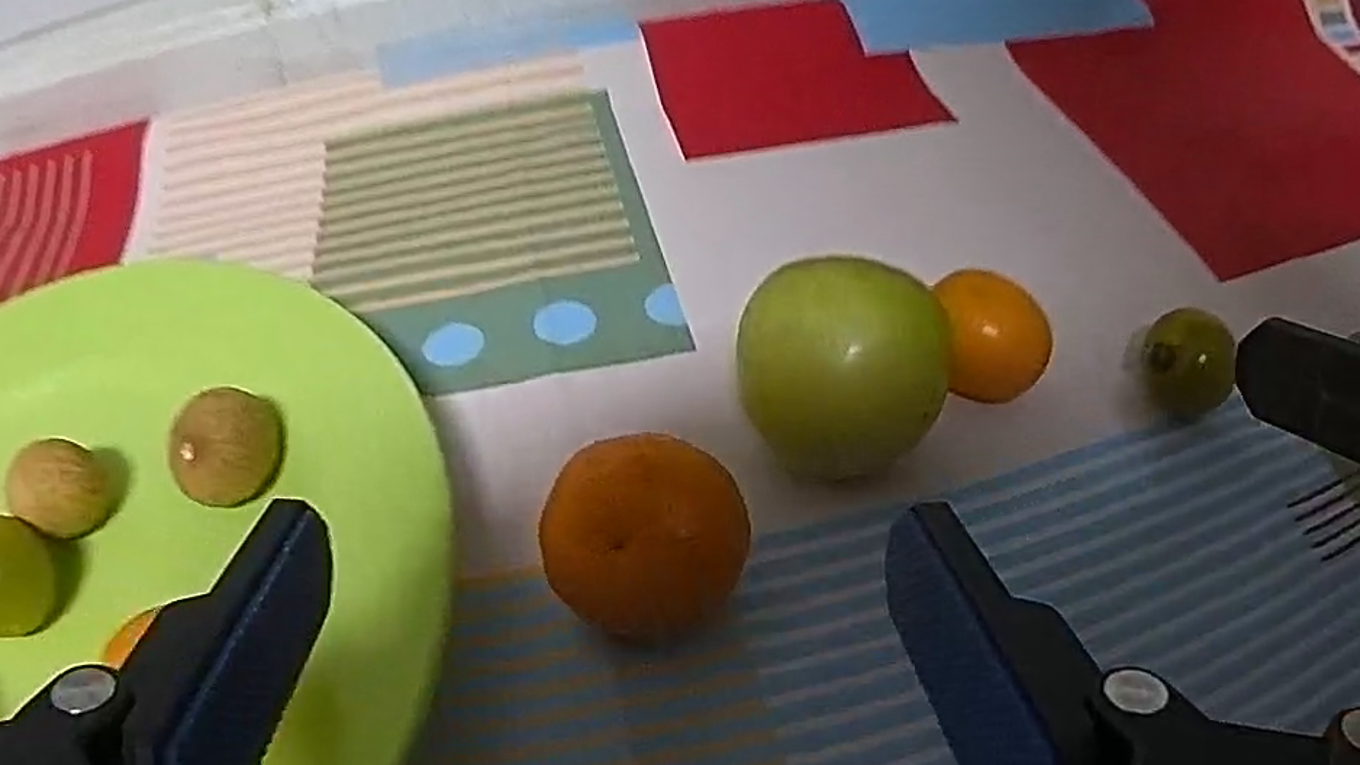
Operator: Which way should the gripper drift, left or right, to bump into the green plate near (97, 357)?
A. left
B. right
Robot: A
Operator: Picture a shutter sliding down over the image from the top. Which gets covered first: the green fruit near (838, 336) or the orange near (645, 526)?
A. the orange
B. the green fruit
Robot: B
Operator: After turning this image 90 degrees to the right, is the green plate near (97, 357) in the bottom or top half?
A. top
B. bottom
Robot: A
